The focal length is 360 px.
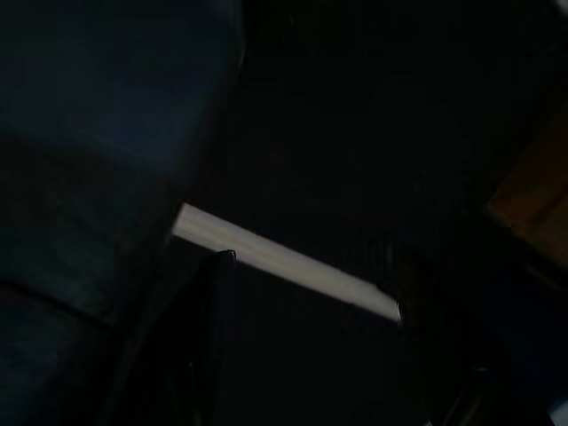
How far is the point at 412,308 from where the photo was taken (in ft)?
0.31

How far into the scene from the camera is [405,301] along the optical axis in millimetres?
101

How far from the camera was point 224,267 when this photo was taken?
100 mm

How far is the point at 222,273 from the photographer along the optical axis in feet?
0.32

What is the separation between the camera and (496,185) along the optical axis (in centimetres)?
63.0

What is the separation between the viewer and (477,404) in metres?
0.07
